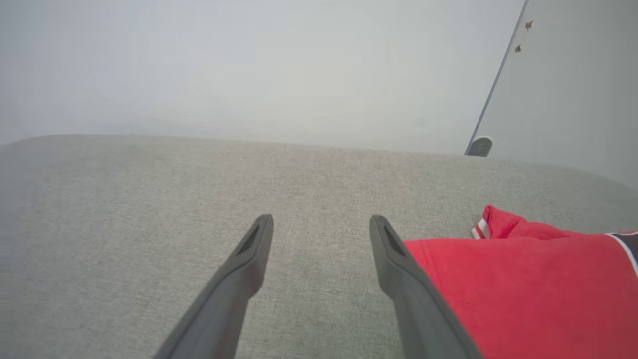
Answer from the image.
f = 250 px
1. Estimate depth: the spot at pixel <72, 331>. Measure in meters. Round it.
Roughly 0.17 m from the viewpoint.
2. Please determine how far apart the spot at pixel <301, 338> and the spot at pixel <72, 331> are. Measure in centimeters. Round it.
Around 17 cm, point to point.
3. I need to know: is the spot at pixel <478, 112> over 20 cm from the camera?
Yes.
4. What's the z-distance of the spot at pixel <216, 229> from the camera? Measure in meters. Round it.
I'd estimate 0.23 m.
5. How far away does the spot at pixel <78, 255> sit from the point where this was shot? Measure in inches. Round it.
About 9 in.
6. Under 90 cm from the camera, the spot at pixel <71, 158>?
Yes.
